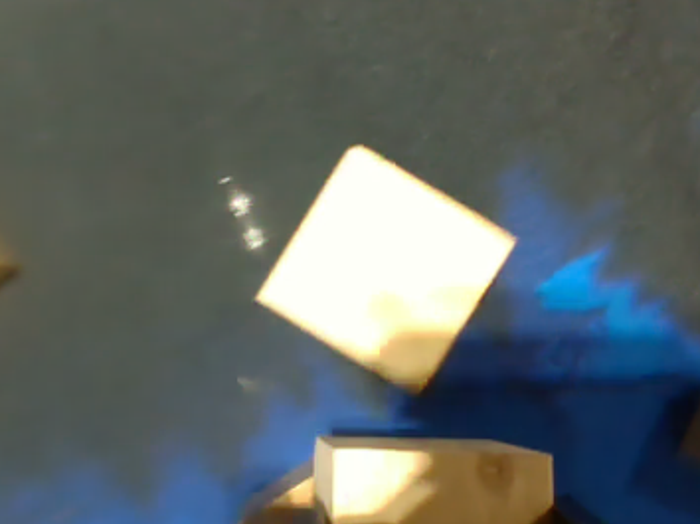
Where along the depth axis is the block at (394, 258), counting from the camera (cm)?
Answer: That's 23.7 cm.
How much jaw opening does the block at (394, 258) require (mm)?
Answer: That'd be about 50 mm.
